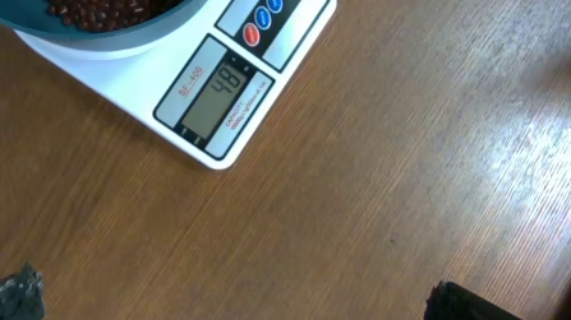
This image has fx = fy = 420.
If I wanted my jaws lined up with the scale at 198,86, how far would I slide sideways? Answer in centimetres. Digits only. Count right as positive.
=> -2.8
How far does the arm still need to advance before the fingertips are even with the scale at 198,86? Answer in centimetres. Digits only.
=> 19.8
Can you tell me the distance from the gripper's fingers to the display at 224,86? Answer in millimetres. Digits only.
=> 201
